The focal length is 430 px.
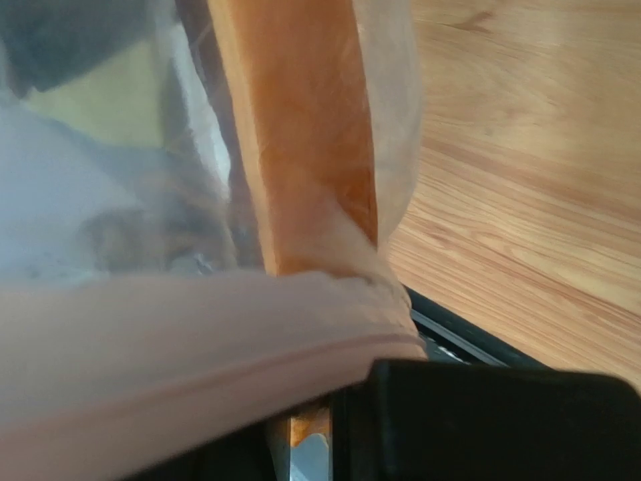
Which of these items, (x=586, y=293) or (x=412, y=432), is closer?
(x=412, y=432)

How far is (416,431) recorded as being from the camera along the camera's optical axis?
0.101 ft

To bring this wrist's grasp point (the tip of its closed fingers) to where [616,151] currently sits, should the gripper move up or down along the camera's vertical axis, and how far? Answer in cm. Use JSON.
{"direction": "up", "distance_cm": 6.1}

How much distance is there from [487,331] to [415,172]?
0.427 feet

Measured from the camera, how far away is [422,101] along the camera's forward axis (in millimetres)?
280

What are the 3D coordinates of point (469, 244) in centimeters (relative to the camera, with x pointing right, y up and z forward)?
(10.3, -0.2, 30.1)

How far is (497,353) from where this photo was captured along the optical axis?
32.5 centimetres

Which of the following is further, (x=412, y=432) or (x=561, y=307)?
(x=561, y=307)

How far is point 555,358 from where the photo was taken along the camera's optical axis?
0.952 ft

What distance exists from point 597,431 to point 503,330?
1.006 ft

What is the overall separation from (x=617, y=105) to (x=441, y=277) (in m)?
0.164

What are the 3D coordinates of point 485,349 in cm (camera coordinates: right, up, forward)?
(12.6, -8.4, 33.3)

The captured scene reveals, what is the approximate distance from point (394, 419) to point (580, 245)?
260 mm

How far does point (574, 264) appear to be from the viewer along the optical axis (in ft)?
0.836

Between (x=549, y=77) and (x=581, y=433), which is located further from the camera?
(x=549, y=77)

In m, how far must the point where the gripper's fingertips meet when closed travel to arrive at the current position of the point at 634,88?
0.180

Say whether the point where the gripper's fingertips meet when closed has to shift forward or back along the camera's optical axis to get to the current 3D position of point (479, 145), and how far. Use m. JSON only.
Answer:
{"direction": "forward", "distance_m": 0.117}

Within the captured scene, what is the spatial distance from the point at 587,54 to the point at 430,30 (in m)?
0.088

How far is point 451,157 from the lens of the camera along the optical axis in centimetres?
28.3

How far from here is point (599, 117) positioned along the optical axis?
21.6cm

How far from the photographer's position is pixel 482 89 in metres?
0.250

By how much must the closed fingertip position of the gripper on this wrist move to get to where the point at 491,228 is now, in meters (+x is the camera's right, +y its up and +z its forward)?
(0.116, 0.024, 0.135)

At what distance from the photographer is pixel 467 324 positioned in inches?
13.16

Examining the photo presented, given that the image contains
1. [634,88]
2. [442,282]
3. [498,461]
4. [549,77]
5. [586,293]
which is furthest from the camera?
[442,282]

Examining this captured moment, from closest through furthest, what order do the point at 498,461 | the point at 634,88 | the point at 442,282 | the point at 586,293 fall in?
the point at 498,461 < the point at 634,88 < the point at 586,293 < the point at 442,282

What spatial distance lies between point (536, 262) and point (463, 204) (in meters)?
0.058

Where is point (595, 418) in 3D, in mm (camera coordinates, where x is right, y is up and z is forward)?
(20, -13, 31)
